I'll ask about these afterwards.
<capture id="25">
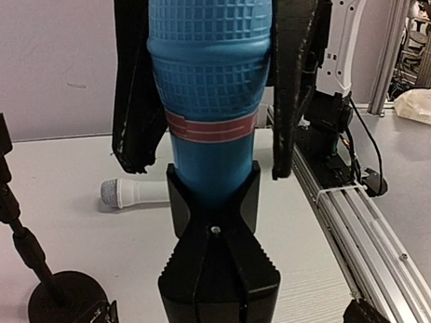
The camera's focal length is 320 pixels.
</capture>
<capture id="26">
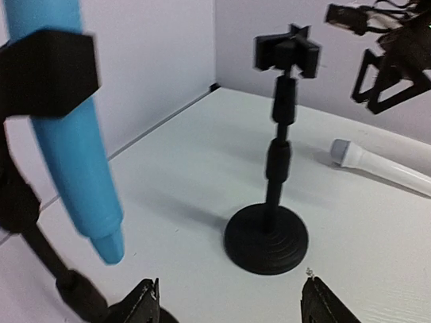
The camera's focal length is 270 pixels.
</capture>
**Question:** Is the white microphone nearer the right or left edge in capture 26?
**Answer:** right

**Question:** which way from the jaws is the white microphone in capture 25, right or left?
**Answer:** left

